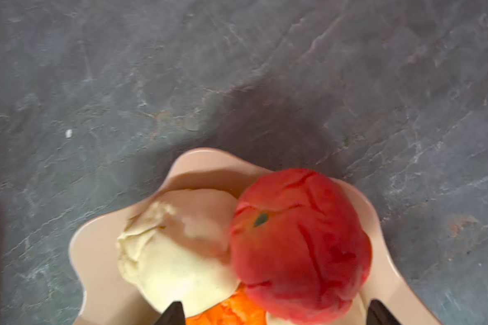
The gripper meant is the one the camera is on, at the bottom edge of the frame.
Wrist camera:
[request] Tell me how to nudge the arm so it's aiming right at the red ball @ (299, 247). Measure in cm. Return JSON. Use signs: + is left and down.
[reply] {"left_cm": -1.3, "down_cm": -1.1}
[request] How far in front of the end effector tip, along its axis, is the peach bowl @ (94, 307) (cm)? Return JSON.
[reply] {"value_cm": 7.5}
[request] Is the peach bowl @ (94, 307) positioned to the left or right of the gripper in this frame? Return JSON.
[reply] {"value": "left"}
[request] By how much should the gripper move forward to bring its tips level with the red ball @ (299, 247) (cm)? Return JSON.
[reply] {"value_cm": 2.1}
